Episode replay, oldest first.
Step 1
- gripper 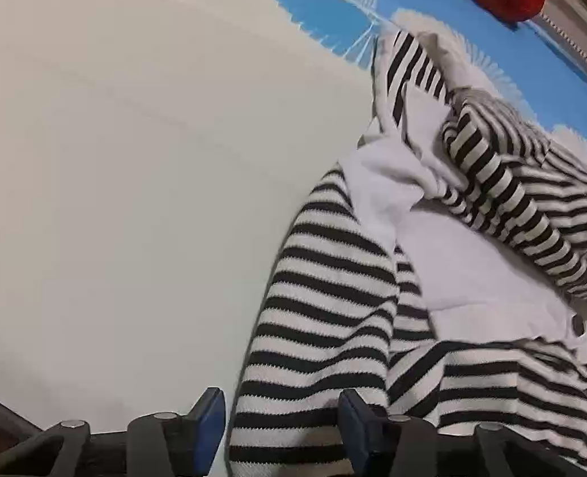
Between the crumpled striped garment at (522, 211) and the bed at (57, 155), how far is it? 33.9 cm
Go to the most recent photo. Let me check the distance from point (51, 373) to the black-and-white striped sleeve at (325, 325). 14.4 cm
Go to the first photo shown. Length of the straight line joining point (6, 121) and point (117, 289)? 14.8 cm
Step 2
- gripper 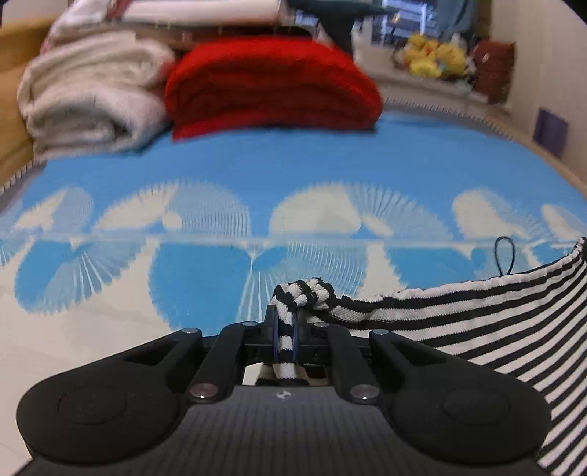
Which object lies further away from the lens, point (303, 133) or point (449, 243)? Point (303, 133)
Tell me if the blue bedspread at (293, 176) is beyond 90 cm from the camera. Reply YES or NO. NO
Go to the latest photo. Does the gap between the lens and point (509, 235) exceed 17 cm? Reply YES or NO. YES
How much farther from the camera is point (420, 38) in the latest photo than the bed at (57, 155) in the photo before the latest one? 73.7 cm
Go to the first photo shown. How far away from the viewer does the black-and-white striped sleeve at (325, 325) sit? 22.0 cm
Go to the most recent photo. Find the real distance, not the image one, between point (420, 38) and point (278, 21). 93.4 cm
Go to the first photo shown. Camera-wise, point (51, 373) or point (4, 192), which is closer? Point (51, 373)
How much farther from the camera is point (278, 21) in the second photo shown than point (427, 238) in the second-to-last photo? 23.7 cm
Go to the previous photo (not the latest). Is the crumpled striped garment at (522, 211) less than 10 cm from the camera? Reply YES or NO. NO
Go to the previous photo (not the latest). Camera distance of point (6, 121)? 22.7 cm
